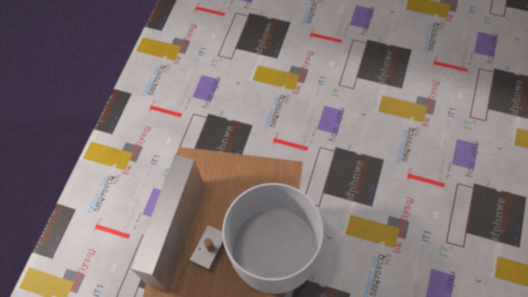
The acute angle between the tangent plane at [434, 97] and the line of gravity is 90°.
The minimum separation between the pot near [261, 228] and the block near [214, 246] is 0.008 m.
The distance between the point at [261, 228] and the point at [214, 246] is 0.092 m.
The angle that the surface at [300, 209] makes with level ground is 88°.
